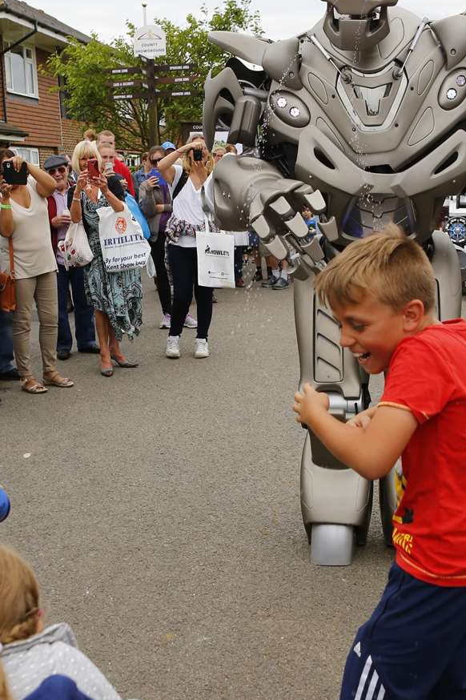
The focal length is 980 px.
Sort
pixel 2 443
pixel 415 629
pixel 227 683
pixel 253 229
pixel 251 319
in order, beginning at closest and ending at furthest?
pixel 415 629, pixel 227 683, pixel 253 229, pixel 2 443, pixel 251 319

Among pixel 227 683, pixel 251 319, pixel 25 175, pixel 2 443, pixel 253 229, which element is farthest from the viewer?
pixel 251 319

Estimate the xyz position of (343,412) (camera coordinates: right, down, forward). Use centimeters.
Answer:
(34, 19, 297)

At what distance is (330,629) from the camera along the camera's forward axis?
365 centimetres

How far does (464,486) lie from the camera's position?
2123 millimetres

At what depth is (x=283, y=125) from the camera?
13.7ft

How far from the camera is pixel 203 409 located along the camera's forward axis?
704 cm

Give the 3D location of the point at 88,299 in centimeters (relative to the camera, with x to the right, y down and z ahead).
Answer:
(-128, -45, 865)

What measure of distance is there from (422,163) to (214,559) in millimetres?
1944

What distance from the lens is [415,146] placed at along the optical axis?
4.05m

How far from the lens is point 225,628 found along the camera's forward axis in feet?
12.1

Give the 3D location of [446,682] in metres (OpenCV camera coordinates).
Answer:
(0.50, 0.77, 2.25)

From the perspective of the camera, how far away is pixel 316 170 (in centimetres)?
406

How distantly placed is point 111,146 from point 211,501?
5100 millimetres

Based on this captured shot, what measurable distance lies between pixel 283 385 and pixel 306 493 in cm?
346

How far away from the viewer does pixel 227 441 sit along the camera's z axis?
6230 mm

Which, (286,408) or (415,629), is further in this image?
(286,408)

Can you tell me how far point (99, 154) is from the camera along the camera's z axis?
8.64 meters

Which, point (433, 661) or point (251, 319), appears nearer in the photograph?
point (433, 661)

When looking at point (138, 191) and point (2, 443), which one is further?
point (138, 191)

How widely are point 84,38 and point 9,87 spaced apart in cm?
549

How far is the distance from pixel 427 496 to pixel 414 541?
0.34 ft

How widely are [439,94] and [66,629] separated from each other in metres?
3.05
